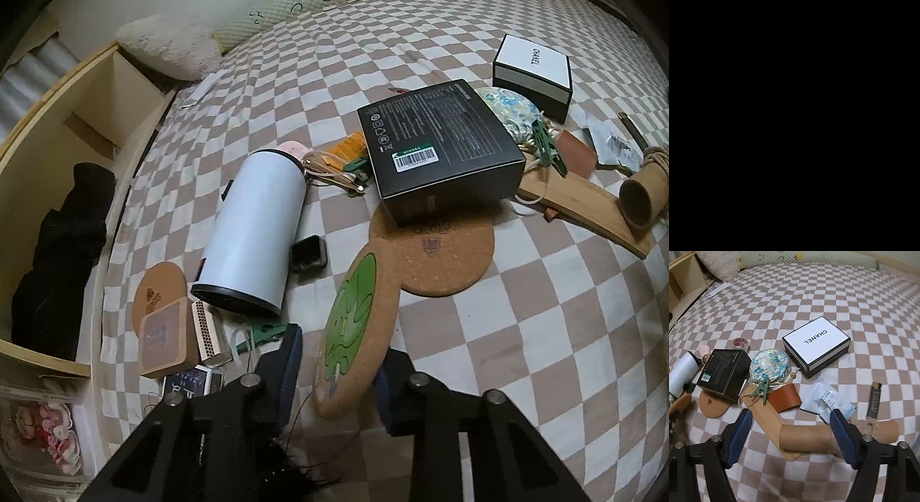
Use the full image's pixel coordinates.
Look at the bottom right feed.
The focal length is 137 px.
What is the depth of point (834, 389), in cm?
26.3
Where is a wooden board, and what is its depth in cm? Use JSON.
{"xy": [768, 418], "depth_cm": 24.3}
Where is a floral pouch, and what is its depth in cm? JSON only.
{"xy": [769, 367], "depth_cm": 29.0}
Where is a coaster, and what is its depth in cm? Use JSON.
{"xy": [679, 403], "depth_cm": 22.6}
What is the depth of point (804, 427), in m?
0.194
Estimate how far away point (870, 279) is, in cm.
48.3
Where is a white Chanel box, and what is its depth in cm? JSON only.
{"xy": [816, 344], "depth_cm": 26.3}
